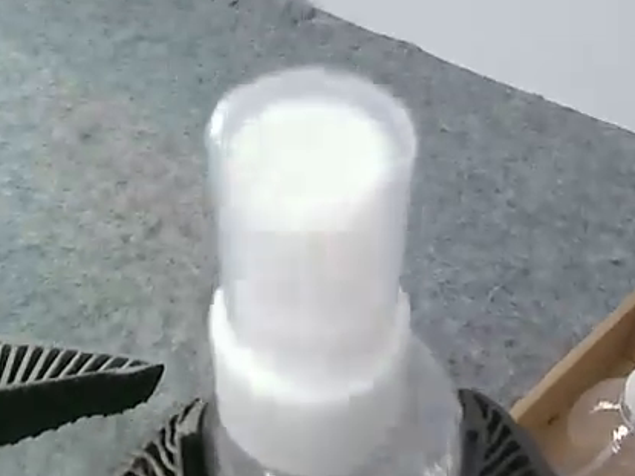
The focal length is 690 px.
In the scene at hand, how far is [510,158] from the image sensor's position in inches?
17.90

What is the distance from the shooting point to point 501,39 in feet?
1.623

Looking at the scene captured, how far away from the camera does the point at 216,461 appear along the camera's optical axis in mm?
112

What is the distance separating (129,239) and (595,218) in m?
0.281

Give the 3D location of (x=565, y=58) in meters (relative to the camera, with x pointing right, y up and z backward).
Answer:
(0.170, 0.123, -0.472)

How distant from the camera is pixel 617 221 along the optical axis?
1.357 feet

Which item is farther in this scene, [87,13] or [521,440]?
[87,13]

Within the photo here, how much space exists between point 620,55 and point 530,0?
0.070 metres

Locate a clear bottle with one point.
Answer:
(325,450)

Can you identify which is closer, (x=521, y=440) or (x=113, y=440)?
(x=521, y=440)

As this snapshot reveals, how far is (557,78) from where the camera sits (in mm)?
484

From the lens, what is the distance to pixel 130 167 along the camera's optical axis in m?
0.456

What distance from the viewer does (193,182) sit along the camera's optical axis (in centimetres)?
44.4

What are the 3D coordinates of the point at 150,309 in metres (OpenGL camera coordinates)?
(-0.089, -0.039, -0.376)

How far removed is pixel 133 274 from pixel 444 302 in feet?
0.570

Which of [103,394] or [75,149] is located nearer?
[103,394]

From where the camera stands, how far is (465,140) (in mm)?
468

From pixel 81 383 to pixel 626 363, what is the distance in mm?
270
